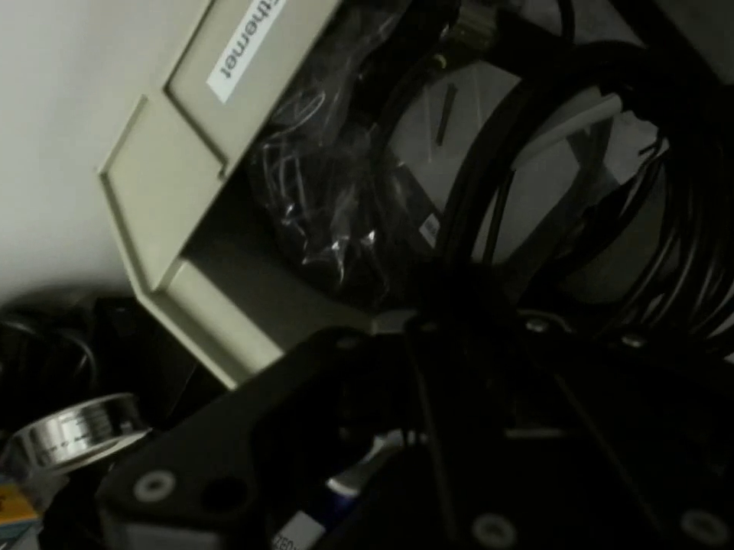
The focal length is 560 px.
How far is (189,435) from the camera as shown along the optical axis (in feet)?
0.30

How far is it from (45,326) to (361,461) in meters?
0.22

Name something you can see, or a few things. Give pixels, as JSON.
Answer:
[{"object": "black cord", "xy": [466, 195]}]

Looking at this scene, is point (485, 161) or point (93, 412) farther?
point (93, 412)

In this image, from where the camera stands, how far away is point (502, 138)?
0.15 m

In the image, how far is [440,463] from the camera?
0.08 meters

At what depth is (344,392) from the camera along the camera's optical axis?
0.376 ft

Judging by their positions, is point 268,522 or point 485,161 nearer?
point 268,522

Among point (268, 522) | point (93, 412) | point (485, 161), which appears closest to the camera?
point (268, 522)

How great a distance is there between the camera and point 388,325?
0.452ft

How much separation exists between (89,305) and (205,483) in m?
0.26

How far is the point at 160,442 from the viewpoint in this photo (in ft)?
0.30

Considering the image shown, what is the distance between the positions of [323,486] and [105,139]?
198 mm

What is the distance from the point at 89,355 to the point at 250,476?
0.770 feet

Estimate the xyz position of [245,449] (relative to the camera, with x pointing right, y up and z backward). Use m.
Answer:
(-0.019, -0.028, -0.088)

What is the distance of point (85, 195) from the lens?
0.26 metres

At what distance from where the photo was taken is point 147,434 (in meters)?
0.29

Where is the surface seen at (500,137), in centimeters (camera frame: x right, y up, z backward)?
(3.6, 3.7, -15.3)
